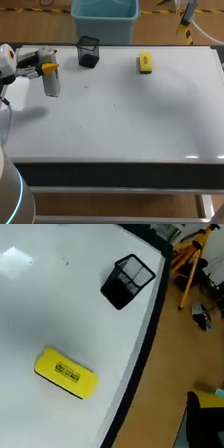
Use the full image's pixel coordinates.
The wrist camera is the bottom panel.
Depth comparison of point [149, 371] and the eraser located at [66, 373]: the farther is point [149, 371].
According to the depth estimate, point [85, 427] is 11.7 inches from the camera.
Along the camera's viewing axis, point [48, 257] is 16.0 inches out.
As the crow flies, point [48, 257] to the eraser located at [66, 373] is 11.7 inches.
